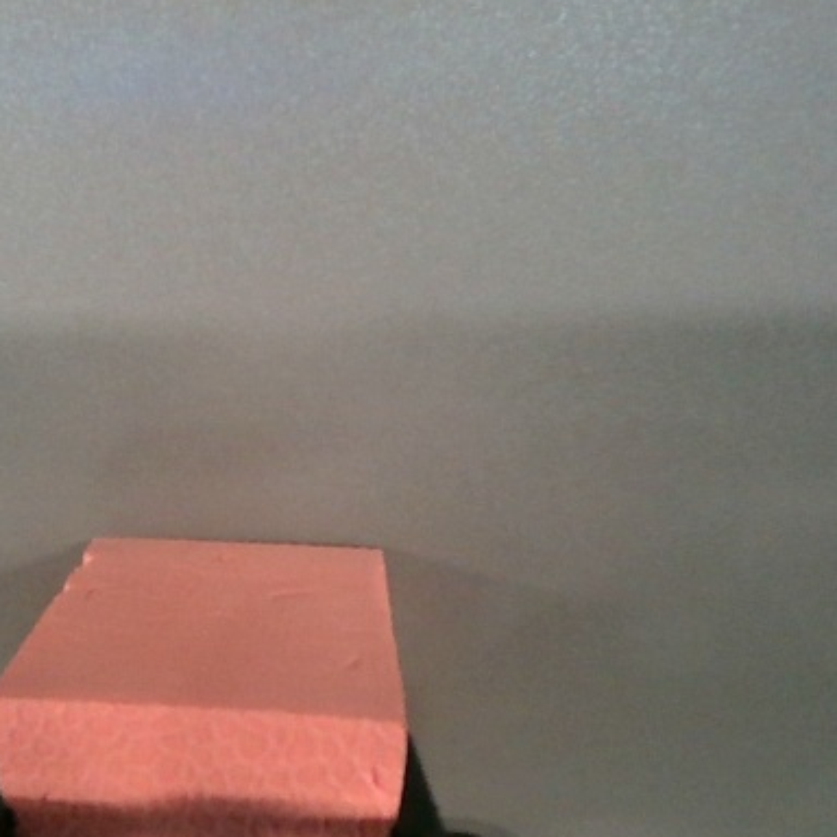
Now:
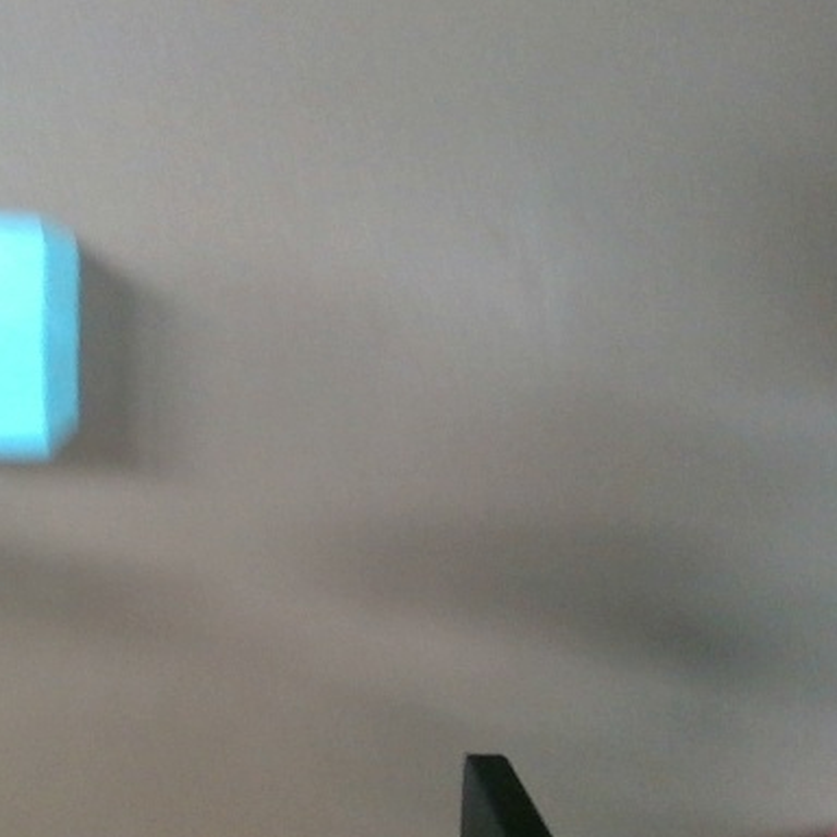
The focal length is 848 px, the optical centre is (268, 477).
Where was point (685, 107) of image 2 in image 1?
out of view
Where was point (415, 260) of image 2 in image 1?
out of view
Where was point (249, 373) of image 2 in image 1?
out of view
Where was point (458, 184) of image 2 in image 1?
out of view
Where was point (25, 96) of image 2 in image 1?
out of view
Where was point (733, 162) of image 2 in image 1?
out of view
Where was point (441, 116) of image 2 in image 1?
out of view
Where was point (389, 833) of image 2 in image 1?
[497, 167]
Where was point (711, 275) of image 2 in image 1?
out of view
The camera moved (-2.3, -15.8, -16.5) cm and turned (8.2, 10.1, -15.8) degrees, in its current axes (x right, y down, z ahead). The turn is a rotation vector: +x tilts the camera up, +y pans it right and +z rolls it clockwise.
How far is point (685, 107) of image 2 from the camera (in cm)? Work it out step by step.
In image 1: out of view, so can't triangulate
Depth ≈ 27.5 cm
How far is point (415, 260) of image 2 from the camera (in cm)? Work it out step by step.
In image 1: out of view, so can't triangulate
Depth ≈ 27.9 cm
